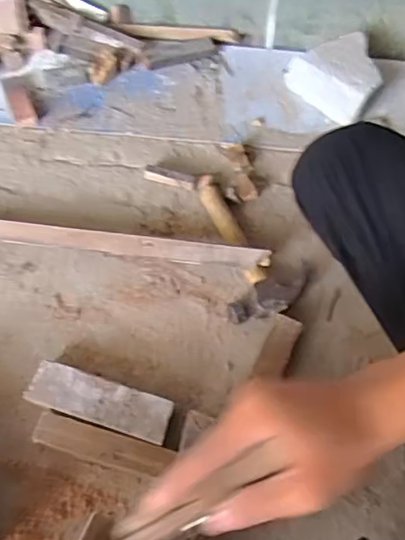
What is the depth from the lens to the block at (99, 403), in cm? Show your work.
Edge pixels: (32, 378), (168, 425)
Real size across the view ≈ 17.4 cm
Apparent size = √((168 - 32)² + (425 - 378)²) = 144 px
Focal length ≈ 550 px
Distance = focal length · real size / apparent size = 550 · 17.4 / 144 = 66.5 cm
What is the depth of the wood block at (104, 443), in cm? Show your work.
Edge pixels: (35, 425), (166, 467)
Real size across the view ≈ 16.0 cm
Apparent size = √((166 - 35)² + (467 - 425)²) = 138 px
Distance = focal length · real size / apparent size = 550 · 16.0 / 138 = 63.8 cm
